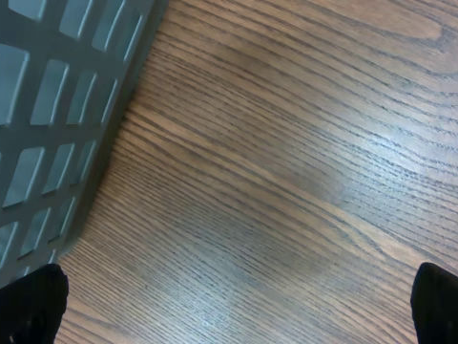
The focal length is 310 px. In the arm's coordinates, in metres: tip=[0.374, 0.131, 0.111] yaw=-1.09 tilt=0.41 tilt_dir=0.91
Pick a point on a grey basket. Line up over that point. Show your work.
Grey basket: pixel (33, 61)
Going straight down, the gripper lands at: (261, 208)
Offset right in the image ≈ -0.084 m
Offset up in the image ≈ 0.074 m
Image right, in the arm's axes = (cos(yaw), sin(yaw)) = (cos(-1.09), sin(-1.09)) = (0.462, -0.887)
Image up, in the arm's axes = (-sin(yaw), cos(yaw)) = (0.887, 0.462)
Move = offset right × image right + offset up × image up = -0.084 × (0.462, -0.887) + 0.074 × (0.887, 0.462) = (0.027, 0.109) m
New position = tip + move = (0.374, 0.131) + (0.027, 0.109) = (0.401, 0.240) m
Length of the move = √(0.027² + 0.109²) = 0.112 m
Lined up to begin with (within 0.02 m)? 0.112 ≥ 0.02, so no
